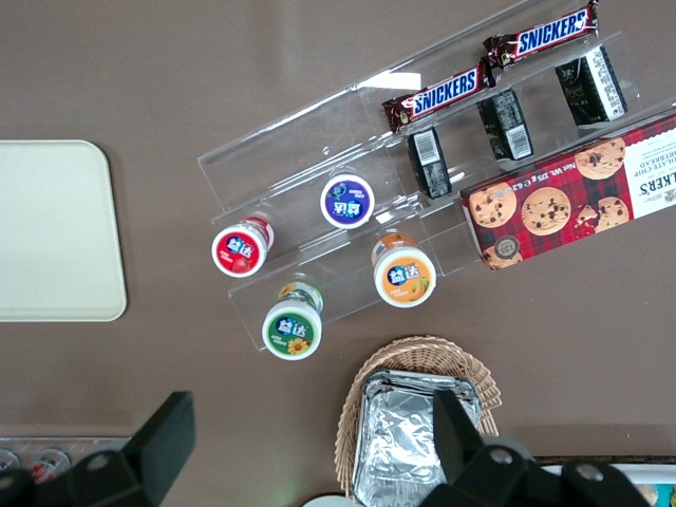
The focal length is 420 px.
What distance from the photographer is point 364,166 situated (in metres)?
0.562

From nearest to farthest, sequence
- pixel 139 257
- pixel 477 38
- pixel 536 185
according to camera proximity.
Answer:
pixel 536 185, pixel 477 38, pixel 139 257

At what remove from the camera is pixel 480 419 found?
0.602 meters

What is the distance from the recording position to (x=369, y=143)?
55.2cm

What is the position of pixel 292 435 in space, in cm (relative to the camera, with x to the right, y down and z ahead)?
(-8.1, 28.7, 65.0)

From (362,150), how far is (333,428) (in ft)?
1.374

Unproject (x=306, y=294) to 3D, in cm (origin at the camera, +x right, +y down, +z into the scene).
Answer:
(-4.0, 4.7, 44.8)

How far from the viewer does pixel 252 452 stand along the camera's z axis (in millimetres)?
656

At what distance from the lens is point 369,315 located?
60.8 cm

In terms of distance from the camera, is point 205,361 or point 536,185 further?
point 205,361

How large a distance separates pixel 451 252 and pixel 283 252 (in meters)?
0.231

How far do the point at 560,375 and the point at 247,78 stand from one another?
61.5 centimetres

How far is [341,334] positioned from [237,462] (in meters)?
0.270

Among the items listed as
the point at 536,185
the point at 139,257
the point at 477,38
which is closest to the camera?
the point at 536,185

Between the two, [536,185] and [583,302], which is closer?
[536,185]

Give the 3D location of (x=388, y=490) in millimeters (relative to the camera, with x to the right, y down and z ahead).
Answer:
(59, 323, 566)

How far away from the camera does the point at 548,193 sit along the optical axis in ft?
1.289

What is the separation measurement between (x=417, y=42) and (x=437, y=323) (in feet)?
1.249

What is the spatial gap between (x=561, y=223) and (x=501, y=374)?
316 mm

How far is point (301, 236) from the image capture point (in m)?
0.581

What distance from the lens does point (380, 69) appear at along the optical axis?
537mm

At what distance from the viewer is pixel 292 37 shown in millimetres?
535
